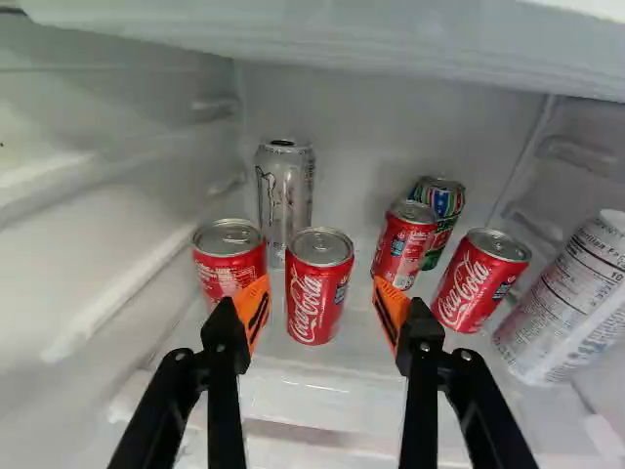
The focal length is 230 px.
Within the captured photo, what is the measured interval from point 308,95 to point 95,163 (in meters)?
0.230

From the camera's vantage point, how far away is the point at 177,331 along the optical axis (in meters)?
0.226

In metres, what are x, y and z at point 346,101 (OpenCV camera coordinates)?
(0.030, -0.172, 0.279)

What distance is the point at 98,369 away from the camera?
6.02 inches

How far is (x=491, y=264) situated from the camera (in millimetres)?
203

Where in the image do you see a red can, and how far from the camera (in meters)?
(314, 311), 0.194 meters

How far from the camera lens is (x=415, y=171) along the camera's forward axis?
0.313 meters

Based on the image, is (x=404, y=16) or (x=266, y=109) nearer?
(x=404, y=16)

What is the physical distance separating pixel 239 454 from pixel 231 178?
28.7 centimetres

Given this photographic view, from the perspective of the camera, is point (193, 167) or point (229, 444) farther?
point (193, 167)

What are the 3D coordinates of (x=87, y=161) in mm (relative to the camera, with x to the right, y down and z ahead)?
(-131, -47, 128)

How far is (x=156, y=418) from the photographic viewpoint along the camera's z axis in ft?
0.292

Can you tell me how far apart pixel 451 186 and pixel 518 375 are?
0.205m

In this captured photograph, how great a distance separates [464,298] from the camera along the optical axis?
0.753 ft

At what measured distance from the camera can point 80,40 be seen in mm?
113

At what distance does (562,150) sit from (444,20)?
311 mm

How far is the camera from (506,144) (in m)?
0.283

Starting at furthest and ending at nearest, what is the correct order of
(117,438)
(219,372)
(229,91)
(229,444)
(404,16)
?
(229,91)
(117,438)
(219,372)
(229,444)
(404,16)
